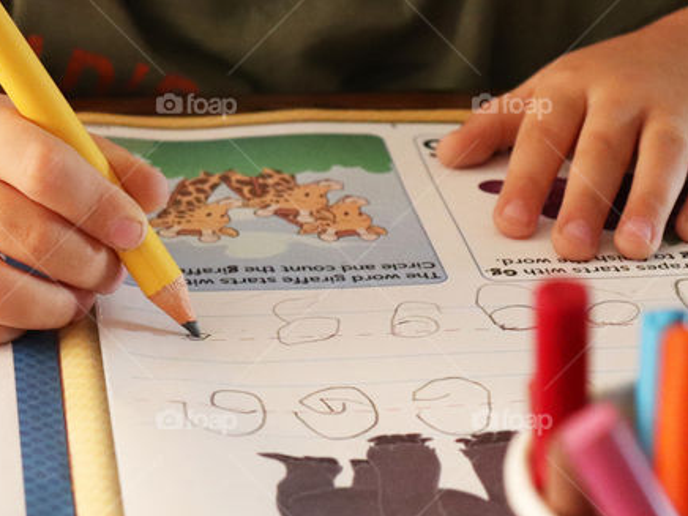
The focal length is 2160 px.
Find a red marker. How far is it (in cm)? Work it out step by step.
Location: (557, 362)
Edges: (542, 486), (567, 280)
Size in pixels = sqrt((567 - 542)**2 + (486 - 280)**2) = 208 px
True size ~ 3.2 cm
Distance from the camera = focal length * true size / size in pixels = 2160 * 3.2 / 208 = 33.2 cm
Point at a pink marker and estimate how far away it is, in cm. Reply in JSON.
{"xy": [636, 507], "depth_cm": 31.8}
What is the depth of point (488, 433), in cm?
49.6
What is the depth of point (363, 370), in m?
0.528
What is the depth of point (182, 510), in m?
0.467
